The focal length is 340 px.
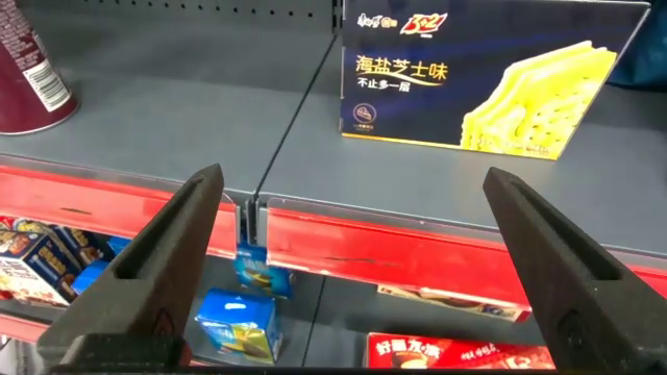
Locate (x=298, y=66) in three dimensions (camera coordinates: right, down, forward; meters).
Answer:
(-0.037, -0.129, 0.370)

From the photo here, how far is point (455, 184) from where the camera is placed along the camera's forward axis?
0.244 meters

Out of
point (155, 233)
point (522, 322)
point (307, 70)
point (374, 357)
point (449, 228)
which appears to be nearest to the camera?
point (155, 233)

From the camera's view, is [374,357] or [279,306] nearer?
[374,357]

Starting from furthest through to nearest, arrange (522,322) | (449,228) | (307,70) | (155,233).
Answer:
(522,322)
(307,70)
(449,228)
(155,233)

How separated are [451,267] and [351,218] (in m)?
0.071

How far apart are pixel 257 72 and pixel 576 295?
1.127 ft

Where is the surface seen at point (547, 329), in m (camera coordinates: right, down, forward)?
(0.055, 0.037, 0.086)

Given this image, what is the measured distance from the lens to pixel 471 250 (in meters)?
0.213

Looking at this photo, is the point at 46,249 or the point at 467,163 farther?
the point at 46,249

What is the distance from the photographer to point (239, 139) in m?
0.279

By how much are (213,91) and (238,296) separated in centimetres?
30.3

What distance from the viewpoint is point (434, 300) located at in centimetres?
61.1

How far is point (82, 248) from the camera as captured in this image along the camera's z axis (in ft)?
1.997

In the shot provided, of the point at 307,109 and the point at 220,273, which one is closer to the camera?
the point at 307,109

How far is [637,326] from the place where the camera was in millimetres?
64

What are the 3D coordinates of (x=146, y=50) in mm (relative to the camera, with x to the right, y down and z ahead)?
(-212, -153, 388)

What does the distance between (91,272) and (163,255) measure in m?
0.546

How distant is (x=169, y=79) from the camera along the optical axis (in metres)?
0.344

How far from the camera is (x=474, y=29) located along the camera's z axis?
0.213 meters

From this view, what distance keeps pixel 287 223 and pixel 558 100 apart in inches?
7.99

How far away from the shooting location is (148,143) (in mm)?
272
